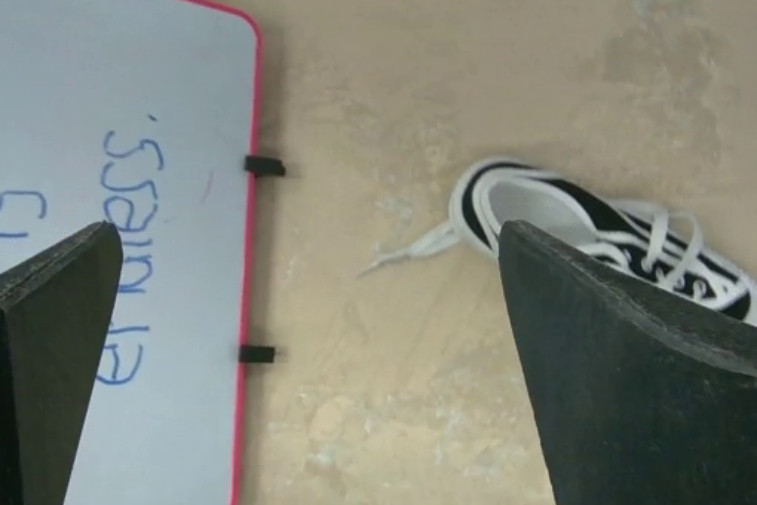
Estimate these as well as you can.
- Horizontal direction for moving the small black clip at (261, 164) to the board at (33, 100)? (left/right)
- Left
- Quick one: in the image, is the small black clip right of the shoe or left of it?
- Left
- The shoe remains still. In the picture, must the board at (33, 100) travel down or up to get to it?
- Down
